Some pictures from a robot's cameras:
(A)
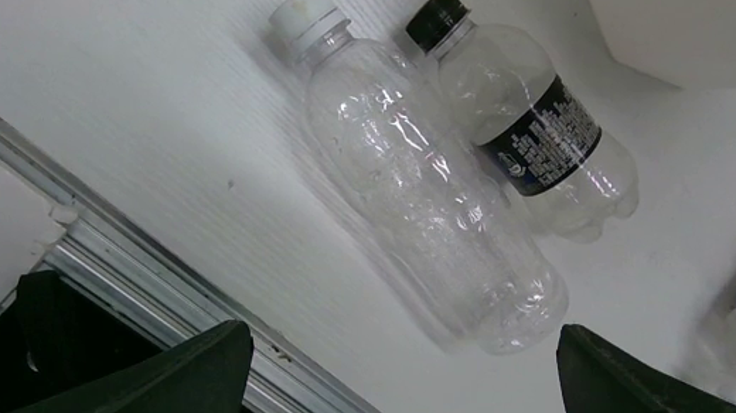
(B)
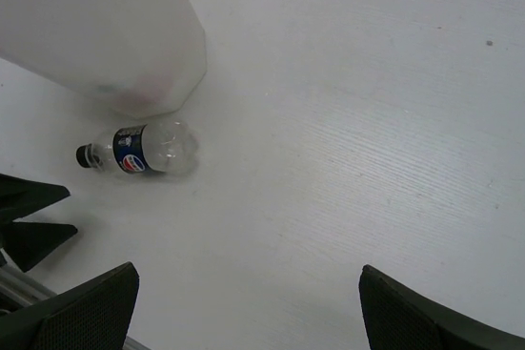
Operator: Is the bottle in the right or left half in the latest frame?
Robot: left
